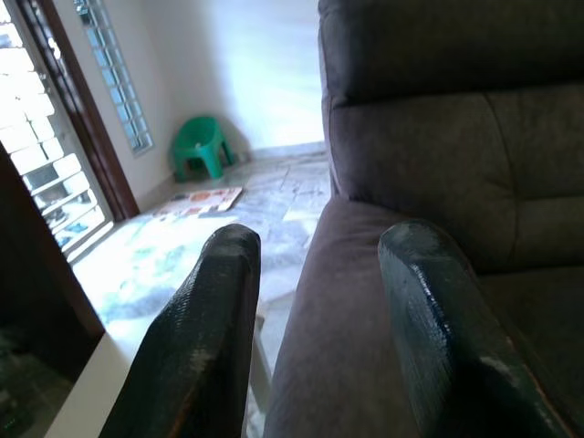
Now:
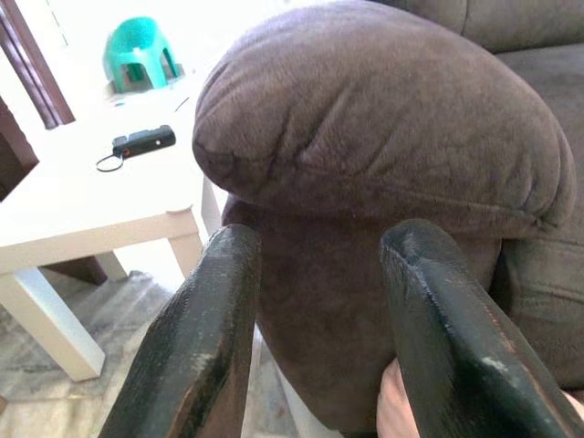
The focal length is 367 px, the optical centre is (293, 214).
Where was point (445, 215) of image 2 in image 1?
out of view
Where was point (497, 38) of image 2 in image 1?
[551, 255]
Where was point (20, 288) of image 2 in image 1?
out of view
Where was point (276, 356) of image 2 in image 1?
out of view
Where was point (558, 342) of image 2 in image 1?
out of view
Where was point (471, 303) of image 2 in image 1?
on the gripper
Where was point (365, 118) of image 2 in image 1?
out of view
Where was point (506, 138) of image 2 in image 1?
out of view
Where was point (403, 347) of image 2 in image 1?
on the gripper
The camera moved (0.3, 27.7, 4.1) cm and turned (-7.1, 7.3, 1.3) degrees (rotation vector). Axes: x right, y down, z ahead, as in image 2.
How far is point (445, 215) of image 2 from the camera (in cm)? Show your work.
Same point in image 1: out of view, so can't triangulate
Depth ≈ 20.8 cm
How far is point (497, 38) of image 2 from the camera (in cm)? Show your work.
Same point in image 1: (551, 255)
Lens distortion: small
Corrected for the turn = (551, 255) rotated by (7.1, -7.3, -1.3) degrees = (486, 203)
Parallax in y = 203 − 38 = 165 px
Pixels from centre = 203 − 214 = -11 px
Depth = (focal length × move down − pixels from centre × move ahead) / parallax = (367 × 27.7 − (-11) × 4.1) / 165 = (10165.9 − (-45.1)) / 165 = 10211 / 165 = 61.9 cm
